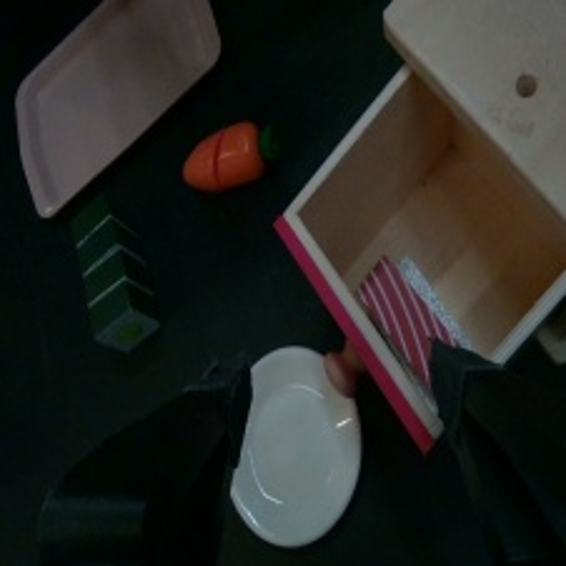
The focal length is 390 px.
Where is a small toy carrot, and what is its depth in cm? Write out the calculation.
Location: (236, 154)
Endpoints: (183, 176), (273, 140)
Span in the image = sqrt((273 - 183)^2 + (176 - 140)^2) = 97 px
Actual span ≈ 8.2 cm
Depth = focal length * actual span / span in the image = 390 * 8.2 / 97 = 33.0 cm
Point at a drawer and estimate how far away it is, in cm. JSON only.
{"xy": [411, 179], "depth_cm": 26.6}
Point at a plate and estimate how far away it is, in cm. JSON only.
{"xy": [296, 472], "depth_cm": 26.6}
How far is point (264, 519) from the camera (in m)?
0.263
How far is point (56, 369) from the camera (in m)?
0.345
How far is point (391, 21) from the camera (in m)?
0.193
